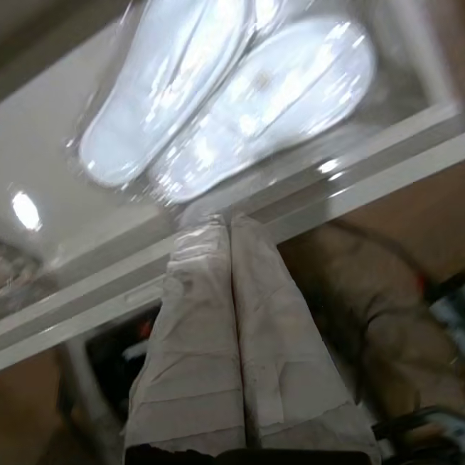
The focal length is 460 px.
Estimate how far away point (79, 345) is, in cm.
85.8
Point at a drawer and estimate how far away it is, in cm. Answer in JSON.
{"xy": [102, 242], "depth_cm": 62.1}
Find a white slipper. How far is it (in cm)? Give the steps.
Location: (297, 84)
Edges: (151, 176), (367, 38)
Apparent size = √((367 − 151)² + (176 − 38)²) = 256 px
Actual size ≈ 26.9 cm
Depth = focal length × actual size ÷ apparent size = 460 × 26.9 ÷ 256 = 48.3 cm
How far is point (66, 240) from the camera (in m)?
0.63
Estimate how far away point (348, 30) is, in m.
0.45
